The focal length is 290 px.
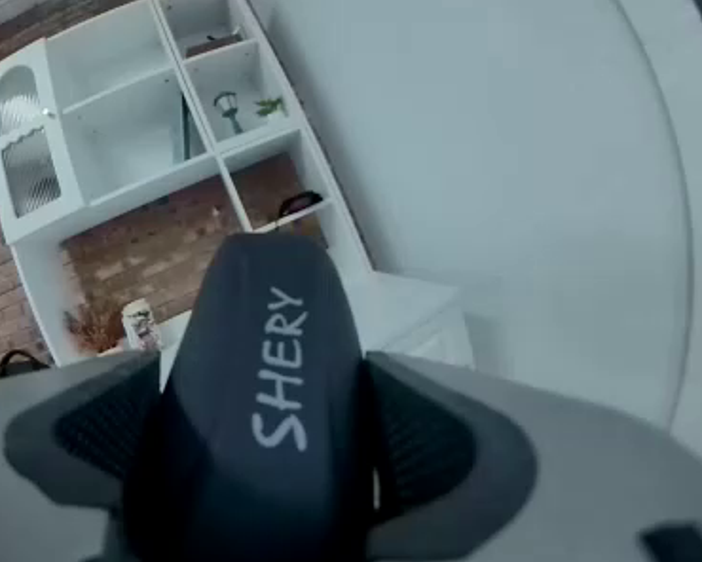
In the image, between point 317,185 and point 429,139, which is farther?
point 317,185

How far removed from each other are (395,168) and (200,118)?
0.607m

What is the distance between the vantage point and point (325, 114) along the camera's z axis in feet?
3.192

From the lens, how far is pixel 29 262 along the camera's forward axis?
0.523 meters

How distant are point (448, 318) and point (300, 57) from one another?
1015 mm

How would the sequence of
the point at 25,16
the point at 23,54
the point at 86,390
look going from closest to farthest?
the point at 86,390, the point at 23,54, the point at 25,16

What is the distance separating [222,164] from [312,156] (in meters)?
0.272

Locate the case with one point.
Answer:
(260, 481)

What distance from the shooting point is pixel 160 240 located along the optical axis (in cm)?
90.3

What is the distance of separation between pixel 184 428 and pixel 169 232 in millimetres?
1058

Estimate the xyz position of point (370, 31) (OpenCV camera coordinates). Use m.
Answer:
(0.095, -0.627, 0.583)

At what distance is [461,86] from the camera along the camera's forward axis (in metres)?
0.520

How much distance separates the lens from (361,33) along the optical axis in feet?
1.996

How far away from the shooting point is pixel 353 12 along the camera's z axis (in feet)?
1.881

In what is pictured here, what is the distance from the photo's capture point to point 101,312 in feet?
2.772

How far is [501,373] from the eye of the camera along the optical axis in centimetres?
88.9

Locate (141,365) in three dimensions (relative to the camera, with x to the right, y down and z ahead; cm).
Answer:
(-7.0, 3.4, 8.5)

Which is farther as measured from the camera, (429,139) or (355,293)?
(355,293)
